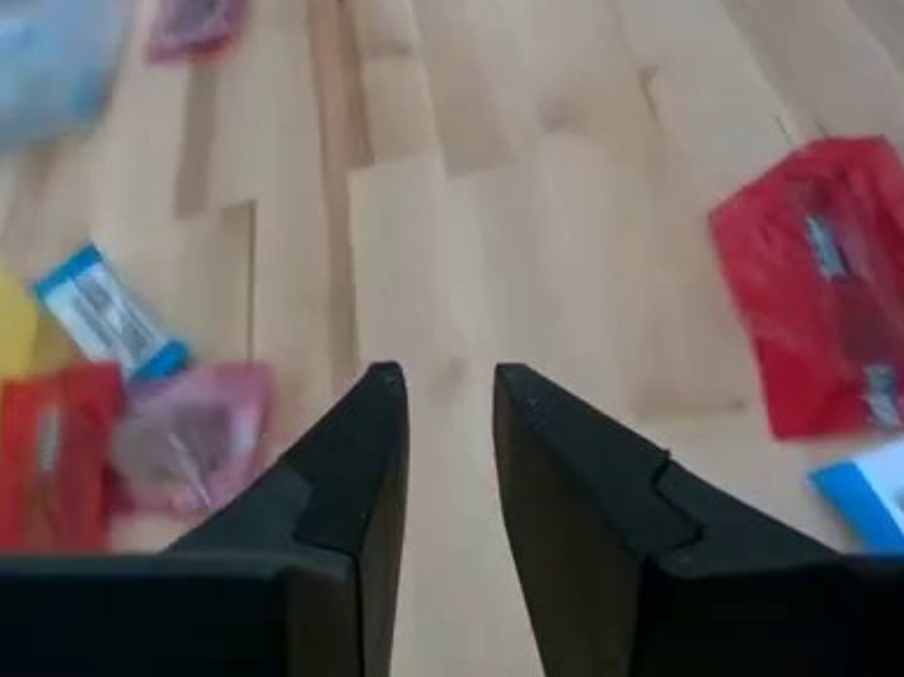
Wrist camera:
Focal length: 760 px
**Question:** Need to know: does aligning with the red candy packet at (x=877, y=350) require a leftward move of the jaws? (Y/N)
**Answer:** N.

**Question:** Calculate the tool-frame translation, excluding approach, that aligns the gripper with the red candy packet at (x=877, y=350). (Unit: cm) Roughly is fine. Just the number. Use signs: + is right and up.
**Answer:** 13, -4

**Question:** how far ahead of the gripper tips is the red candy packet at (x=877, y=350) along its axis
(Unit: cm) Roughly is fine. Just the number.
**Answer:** 10

